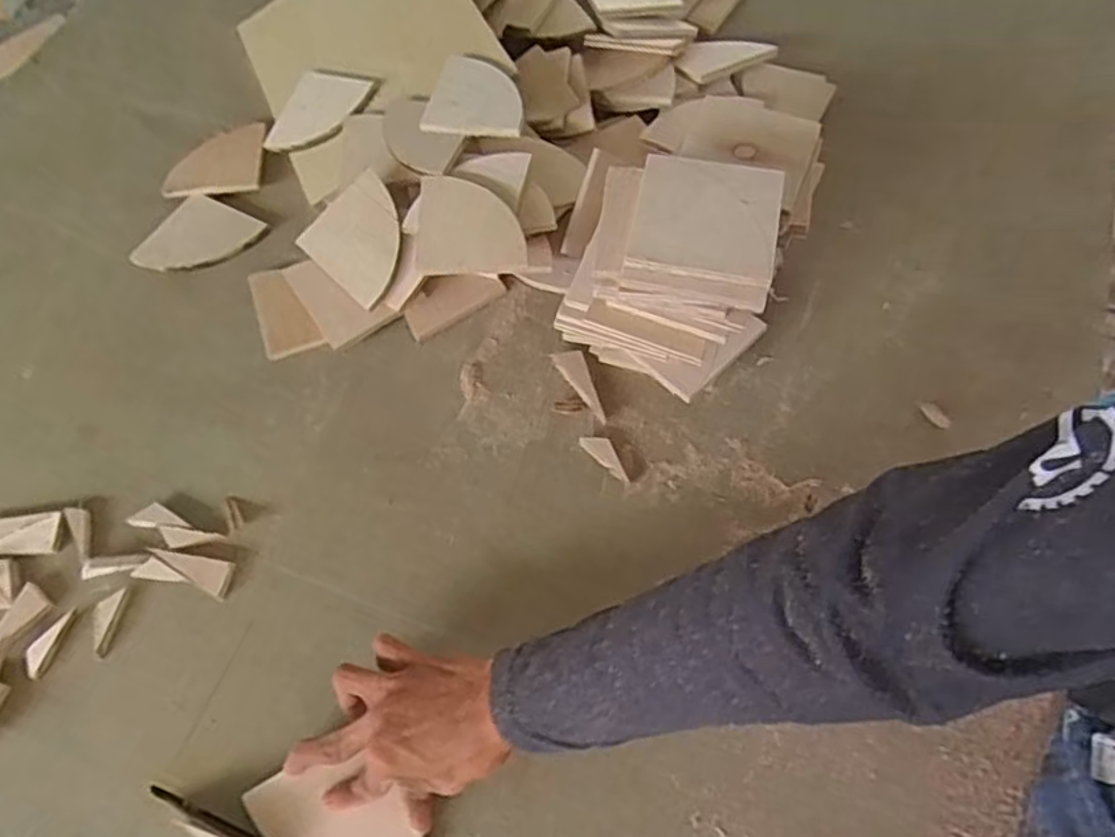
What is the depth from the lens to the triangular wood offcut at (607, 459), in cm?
64.5
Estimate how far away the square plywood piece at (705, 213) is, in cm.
53.9
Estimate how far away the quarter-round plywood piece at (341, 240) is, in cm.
69.8
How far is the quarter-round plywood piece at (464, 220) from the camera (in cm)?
67.2
